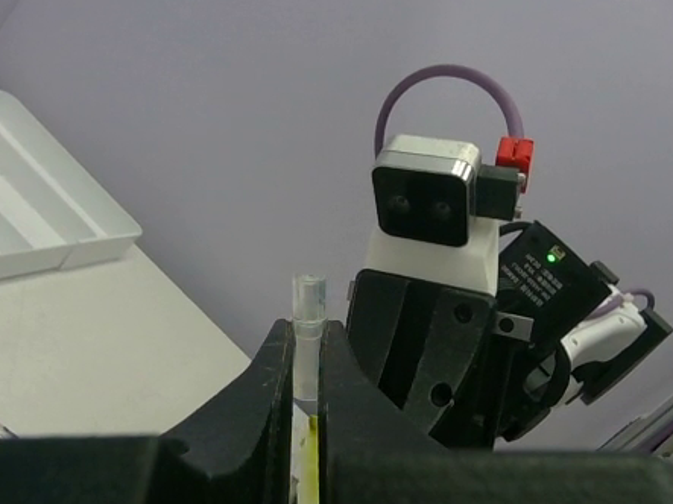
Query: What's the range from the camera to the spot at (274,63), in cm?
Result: It's about 79.4 cm away.
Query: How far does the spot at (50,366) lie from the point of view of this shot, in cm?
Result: About 52.2 cm from the camera.
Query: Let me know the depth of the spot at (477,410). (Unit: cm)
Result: 24.6 cm or so.
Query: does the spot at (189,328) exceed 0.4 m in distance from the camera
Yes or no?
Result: yes
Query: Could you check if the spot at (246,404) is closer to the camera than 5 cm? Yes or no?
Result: no
